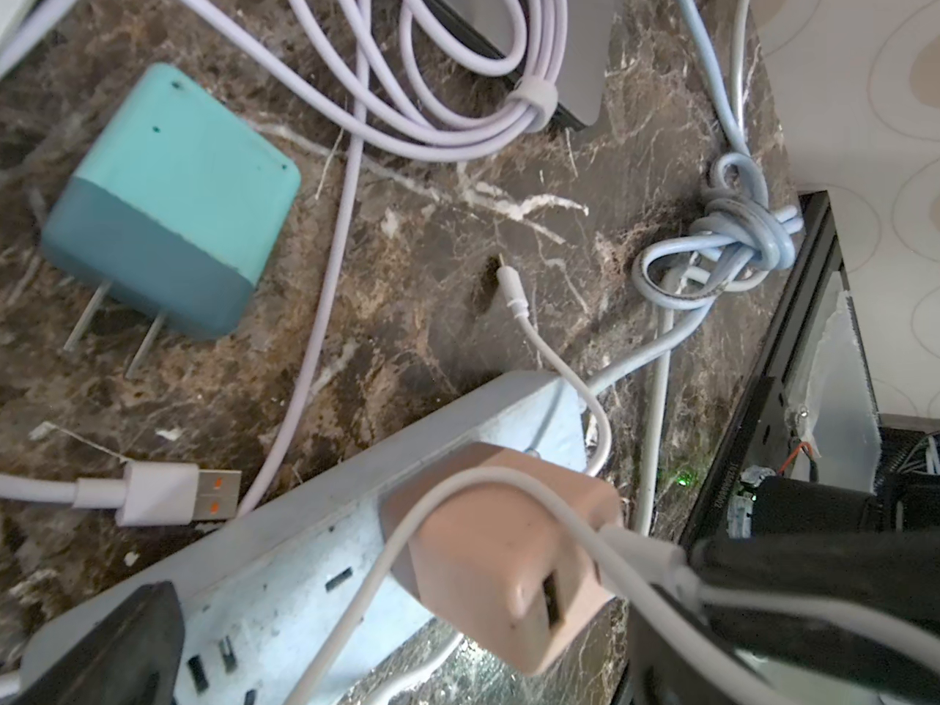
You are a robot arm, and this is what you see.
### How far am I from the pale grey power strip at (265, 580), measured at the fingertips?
34 mm

